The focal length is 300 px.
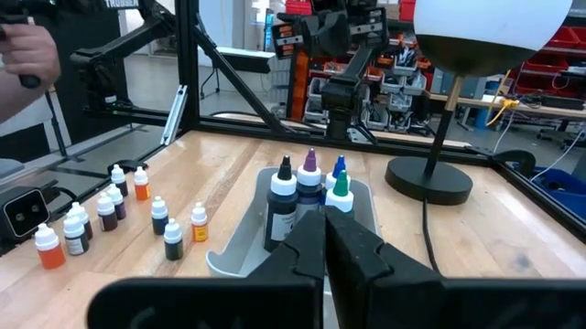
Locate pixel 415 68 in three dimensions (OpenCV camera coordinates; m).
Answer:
(0.811, -0.655, 2.002)

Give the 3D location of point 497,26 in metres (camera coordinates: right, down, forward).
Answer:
(0.259, -0.178, 0.378)

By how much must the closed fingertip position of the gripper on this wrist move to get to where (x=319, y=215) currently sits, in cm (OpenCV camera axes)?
(-0.3, -0.3, -1.5)

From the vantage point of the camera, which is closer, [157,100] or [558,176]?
[558,176]

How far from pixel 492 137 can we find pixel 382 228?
3580 millimetres

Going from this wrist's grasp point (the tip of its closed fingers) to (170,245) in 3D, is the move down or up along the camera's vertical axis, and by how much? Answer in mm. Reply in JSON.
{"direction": "down", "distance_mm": 68}

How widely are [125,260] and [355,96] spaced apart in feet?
1.709

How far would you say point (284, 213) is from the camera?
326mm

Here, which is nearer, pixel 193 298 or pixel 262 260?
pixel 193 298

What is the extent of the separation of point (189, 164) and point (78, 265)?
0.874 ft

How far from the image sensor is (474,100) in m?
2.028

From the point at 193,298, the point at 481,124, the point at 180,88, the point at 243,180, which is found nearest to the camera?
the point at 193,298

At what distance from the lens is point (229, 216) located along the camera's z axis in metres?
0.418

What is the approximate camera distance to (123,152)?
250.3 cm

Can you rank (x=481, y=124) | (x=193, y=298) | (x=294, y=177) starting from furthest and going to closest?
(x=481, y=124) > (x=294, y=177) > (x=193, y=298)

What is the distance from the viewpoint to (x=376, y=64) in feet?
6.855

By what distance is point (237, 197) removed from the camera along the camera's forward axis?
463 mm

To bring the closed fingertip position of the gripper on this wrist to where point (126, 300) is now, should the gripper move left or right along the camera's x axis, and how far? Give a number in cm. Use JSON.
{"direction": "left", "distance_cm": 3.0}

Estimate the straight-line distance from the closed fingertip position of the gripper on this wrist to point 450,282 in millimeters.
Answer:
75

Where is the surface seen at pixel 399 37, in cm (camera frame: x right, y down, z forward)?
(70.0, -85.7, 198.3)

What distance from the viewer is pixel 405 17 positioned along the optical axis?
202.5 cm

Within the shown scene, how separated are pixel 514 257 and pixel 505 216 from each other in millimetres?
118

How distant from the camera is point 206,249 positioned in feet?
1.153

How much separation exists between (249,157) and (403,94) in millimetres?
1804

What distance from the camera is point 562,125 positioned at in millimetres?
3481

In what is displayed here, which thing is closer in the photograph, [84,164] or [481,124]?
[84,164]

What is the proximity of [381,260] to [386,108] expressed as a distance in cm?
230.4
